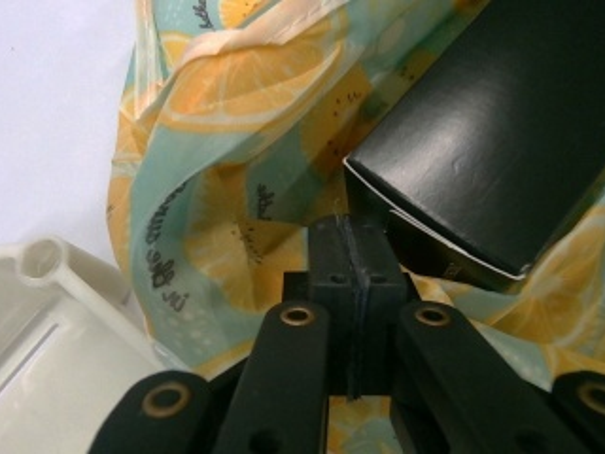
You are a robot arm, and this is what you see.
> Guess how far the surface at <42, 218> is from the lens. Give it in inches. Roughly is fine.
7
> distance camera the surface at <244, 184>
Give it in inches. Roughly is fine.
4
> At what distance from the camera does the surface at <505, 70> appear (inches)? Roughly is fine.
4
> Order the surface at <17, 207> and the surface at <452, 260> by distance to the camera: which is closest?
surface at <452, 260>
